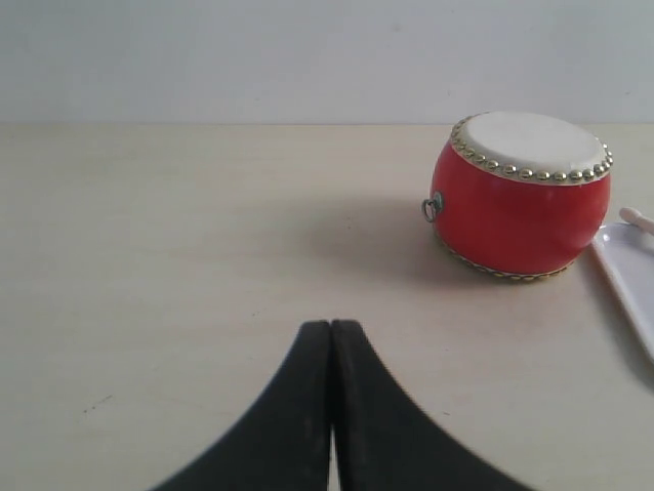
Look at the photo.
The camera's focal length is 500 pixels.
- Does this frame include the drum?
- yes
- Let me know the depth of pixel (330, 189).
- Maybe 52.1 cm.
